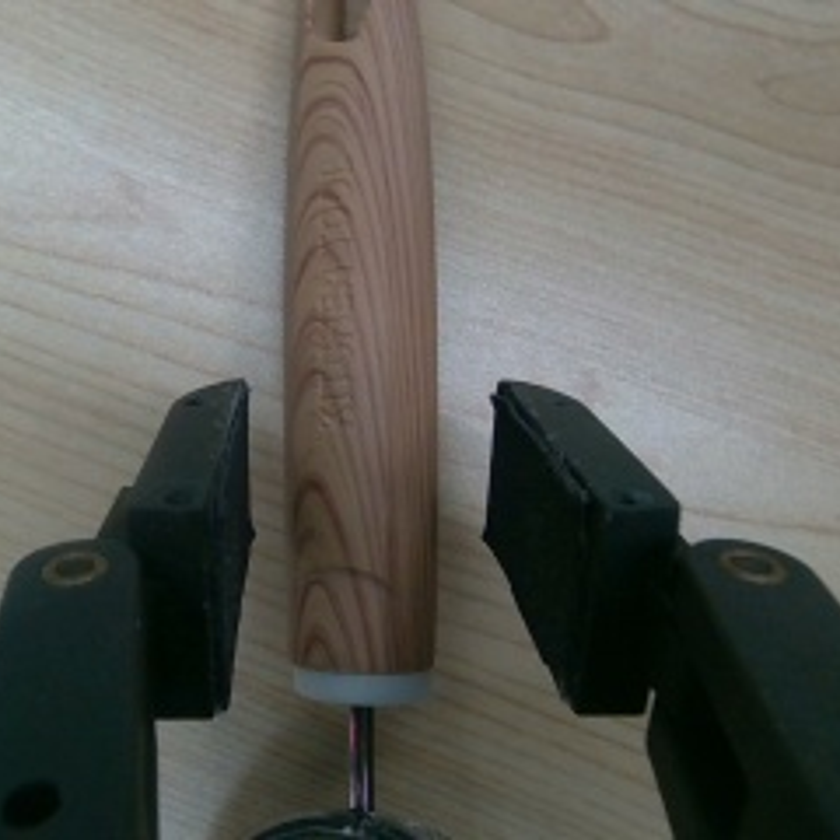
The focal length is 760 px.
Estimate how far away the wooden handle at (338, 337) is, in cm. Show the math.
Physical size ~ 2.2 cm
Endpoints: (285, 337), (435, 337)
Apparent size = 435 - 285 = 150 px
Distance = focal length * physical size / apparent size = 760 * 2.2 / 150 = 11.1 cm
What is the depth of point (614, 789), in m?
0.130
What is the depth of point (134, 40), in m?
0.127
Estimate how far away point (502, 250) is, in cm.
13.0
